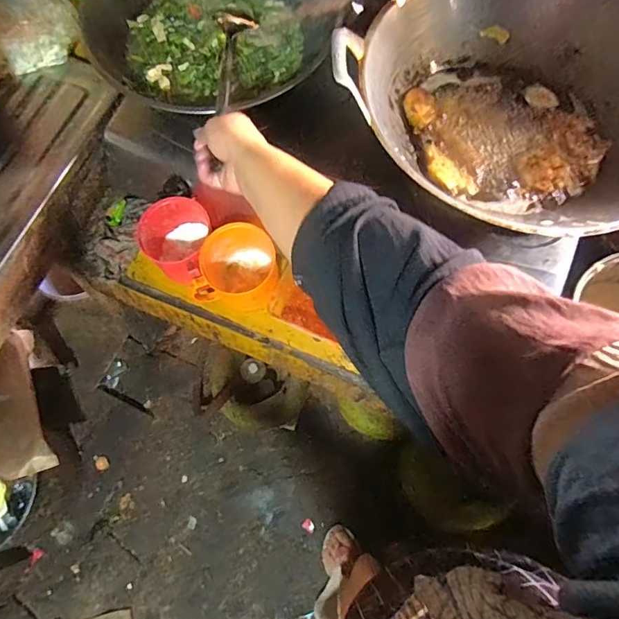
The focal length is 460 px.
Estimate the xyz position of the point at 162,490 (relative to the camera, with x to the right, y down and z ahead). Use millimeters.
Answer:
(-408, 501, 1241)

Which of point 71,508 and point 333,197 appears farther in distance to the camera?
point 71,508

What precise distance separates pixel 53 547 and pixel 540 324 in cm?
137.6

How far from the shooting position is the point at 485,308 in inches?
9.71

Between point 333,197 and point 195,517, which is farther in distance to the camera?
point 195,517

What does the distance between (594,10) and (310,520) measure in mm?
1148

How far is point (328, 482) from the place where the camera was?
122.5 cm

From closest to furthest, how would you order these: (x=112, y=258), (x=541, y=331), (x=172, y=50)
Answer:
(x=541, y=331), (x=172, y=50), (x=112, y=258)

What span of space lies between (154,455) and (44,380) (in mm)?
379

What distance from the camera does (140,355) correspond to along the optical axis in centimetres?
139.4

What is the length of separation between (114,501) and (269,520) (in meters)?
0.440

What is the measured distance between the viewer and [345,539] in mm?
1175

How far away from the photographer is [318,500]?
1.219m

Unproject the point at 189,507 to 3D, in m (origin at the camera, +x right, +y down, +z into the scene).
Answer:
(-0.329, 0.539, 1.229)

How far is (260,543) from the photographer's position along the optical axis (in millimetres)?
1196

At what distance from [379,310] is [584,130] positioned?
1.717 feet

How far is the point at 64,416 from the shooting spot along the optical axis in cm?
125.9

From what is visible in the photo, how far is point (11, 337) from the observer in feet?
3.481

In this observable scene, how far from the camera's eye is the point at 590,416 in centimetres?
19.2

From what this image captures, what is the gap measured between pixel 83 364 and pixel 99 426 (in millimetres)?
188

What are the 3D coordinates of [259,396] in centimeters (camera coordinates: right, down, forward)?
(-11.8, 20.1, 106.2)

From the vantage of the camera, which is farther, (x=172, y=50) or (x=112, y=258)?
(x=112, y=258)

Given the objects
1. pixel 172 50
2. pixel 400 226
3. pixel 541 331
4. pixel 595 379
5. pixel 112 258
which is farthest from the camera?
pixel 112 258
